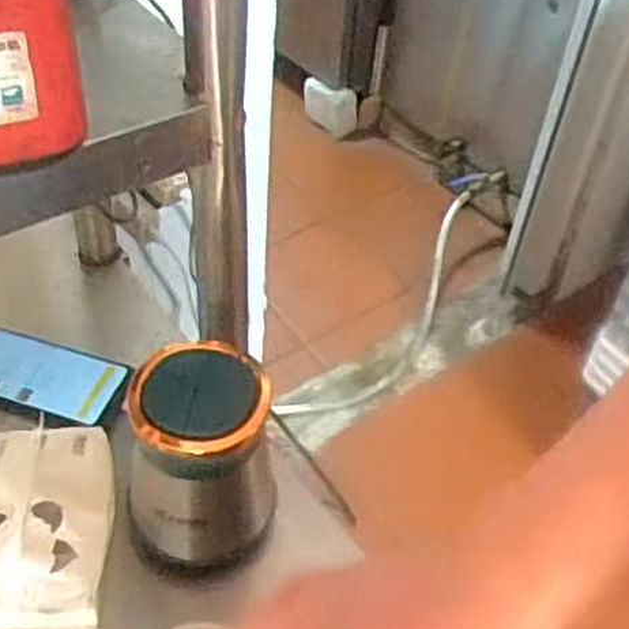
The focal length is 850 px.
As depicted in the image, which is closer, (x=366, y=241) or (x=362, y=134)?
(x=366, y=241)

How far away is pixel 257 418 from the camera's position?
1.728ft

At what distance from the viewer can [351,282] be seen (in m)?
1.925

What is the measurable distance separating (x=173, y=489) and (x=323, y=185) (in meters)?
1.653

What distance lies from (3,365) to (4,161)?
0.325 meters

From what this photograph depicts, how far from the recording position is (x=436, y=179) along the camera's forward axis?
217.8cm

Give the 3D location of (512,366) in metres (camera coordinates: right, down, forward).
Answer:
(0.426, 0.112, 1.828)

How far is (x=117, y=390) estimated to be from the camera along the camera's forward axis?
67.8 cm

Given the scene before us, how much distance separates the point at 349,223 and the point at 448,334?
401mm

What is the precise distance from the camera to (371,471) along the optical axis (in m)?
1.599

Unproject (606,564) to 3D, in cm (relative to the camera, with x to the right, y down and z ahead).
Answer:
(10.8, 9.2, 31.8)

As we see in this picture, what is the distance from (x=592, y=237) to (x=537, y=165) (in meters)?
0.234

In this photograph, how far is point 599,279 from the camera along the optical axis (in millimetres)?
1931

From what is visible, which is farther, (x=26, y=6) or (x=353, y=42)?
(x=353, y=42)

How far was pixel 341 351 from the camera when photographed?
182.3 cm

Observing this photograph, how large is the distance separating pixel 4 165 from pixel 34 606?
0.286m

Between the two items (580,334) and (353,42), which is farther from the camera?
(353,42)

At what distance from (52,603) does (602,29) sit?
132.6cm

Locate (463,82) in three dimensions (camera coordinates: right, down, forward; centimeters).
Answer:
(35.6, -55.5, 200.3)

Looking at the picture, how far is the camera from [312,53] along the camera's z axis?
2310 millimetres

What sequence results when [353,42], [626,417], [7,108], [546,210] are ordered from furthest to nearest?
[353,42] → [546,210] → [7,108] → [626,417]

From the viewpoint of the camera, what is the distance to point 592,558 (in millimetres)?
317

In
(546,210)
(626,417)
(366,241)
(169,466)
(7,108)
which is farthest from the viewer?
(366,241)
